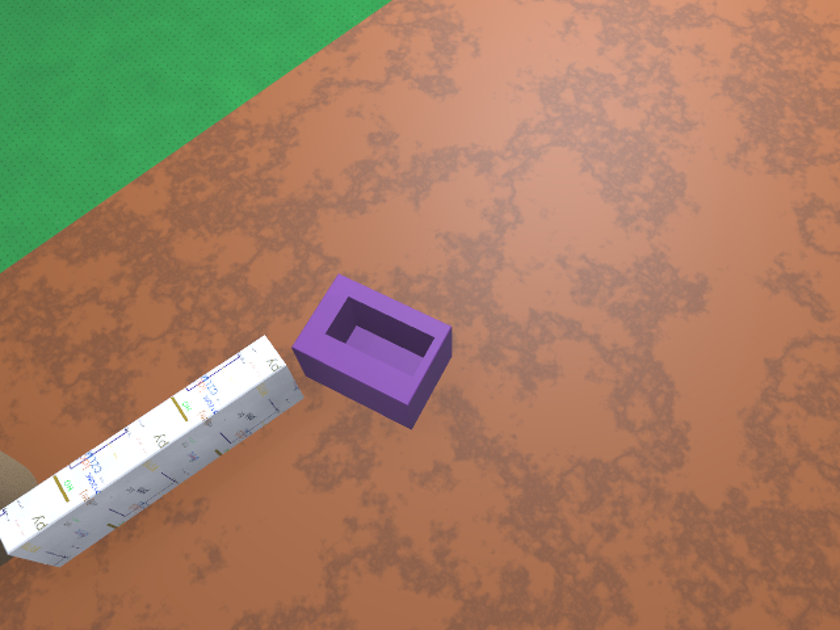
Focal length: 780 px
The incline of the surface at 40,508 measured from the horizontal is 0 deg.
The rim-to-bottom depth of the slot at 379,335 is 42 millimetres.
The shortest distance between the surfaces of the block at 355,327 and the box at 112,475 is 8 millimetres.
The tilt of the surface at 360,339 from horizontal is 0 deg.
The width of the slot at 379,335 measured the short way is 26 millimetres.
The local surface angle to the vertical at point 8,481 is 2 deg.
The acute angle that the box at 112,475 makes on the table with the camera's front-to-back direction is 58 deg.
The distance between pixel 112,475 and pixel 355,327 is 164 millimetres.
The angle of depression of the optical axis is 66 deg.
